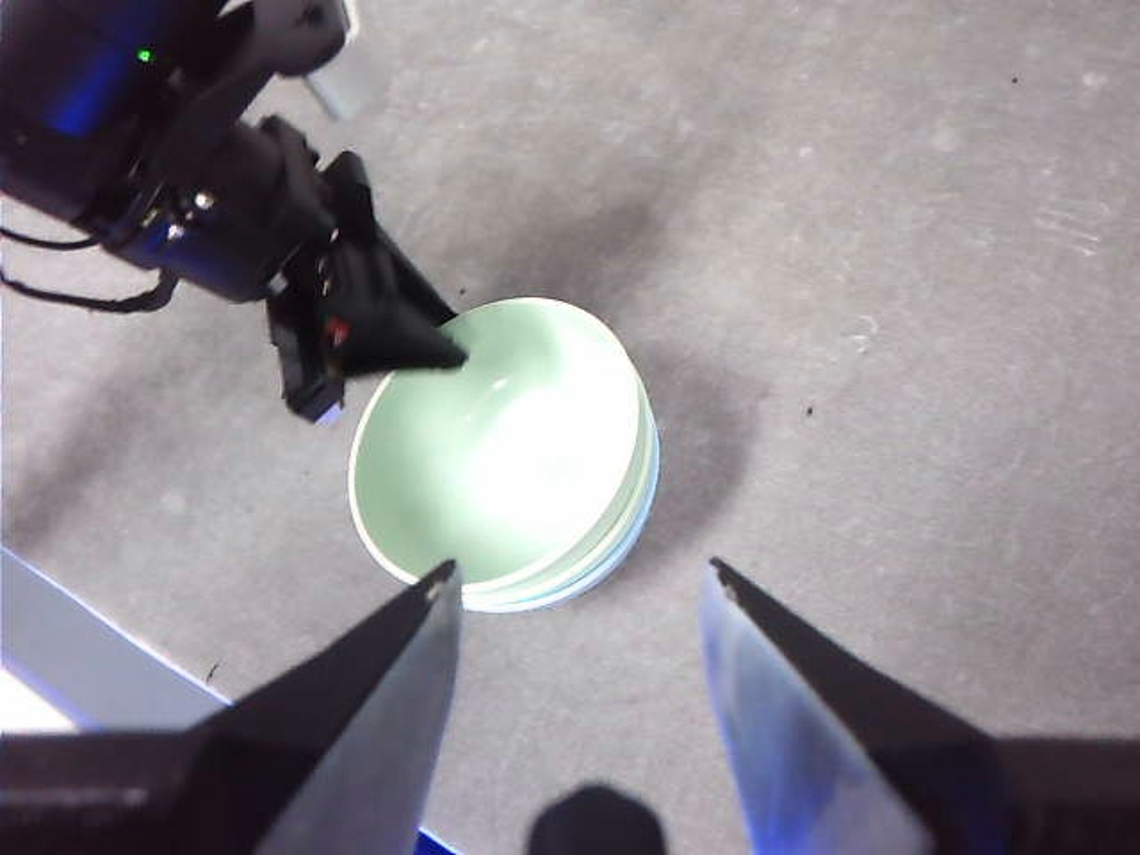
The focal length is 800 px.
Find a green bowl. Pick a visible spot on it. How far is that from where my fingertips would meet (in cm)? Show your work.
Where the fingertips would meet: pixel (583, 579), depth ≈ 13.4 cm
Green bowl: pixel (492, 464), depth ≈ 39.9 cm
Ahead = object depth - fingertip depth = 39.9 - 13.4 = 26.5 cm
Right of the fingertips ≈ -4.6 cm
Down from the fingertips ≈ -0.6 cm
Straight-line distance = √(ahead² + right² + down²) = √(26.5² + (-4.6)² + (-0.6)²) = 26.9 cm
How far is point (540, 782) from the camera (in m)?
0.358
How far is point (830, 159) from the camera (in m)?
0.464
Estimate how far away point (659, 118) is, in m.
0.509
